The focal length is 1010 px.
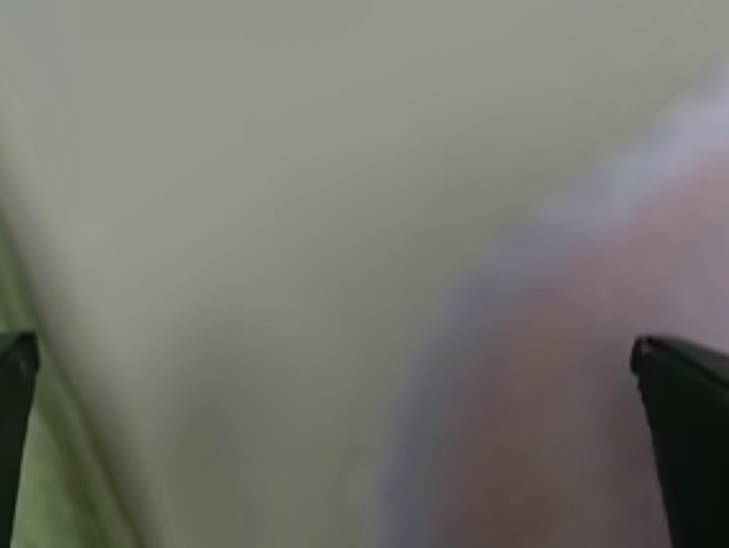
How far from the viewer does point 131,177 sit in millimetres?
197

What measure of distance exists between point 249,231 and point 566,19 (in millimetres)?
68

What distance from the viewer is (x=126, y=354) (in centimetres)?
18.5

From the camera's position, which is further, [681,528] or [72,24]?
[72,24]

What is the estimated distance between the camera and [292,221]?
0.18m

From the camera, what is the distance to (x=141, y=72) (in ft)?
0.68

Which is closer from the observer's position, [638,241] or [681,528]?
[681,528]

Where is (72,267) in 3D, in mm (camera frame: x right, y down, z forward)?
(-58, -1, 195)

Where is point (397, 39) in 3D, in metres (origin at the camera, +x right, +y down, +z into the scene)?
(0.006, -0.044, 0.191)

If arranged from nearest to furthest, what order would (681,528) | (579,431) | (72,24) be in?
1. (681,528)
2. (579,431)
3. (72,24)

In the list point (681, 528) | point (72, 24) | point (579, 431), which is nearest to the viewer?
point (681, 528)

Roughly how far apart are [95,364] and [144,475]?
2.4 centimetres

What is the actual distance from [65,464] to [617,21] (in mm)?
121

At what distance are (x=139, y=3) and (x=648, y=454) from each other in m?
0.14

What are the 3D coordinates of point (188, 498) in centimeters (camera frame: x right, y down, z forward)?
(-3.1, 3.9, 17.1)

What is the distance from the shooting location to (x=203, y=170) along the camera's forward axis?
193 millimetres

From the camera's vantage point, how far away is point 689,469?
107 millimetres

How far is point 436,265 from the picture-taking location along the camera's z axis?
0.17m

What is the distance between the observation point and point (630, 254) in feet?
0.54

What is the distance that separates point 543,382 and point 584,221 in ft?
0.09

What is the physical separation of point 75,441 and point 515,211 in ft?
0.28

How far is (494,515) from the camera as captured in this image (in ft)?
0.51
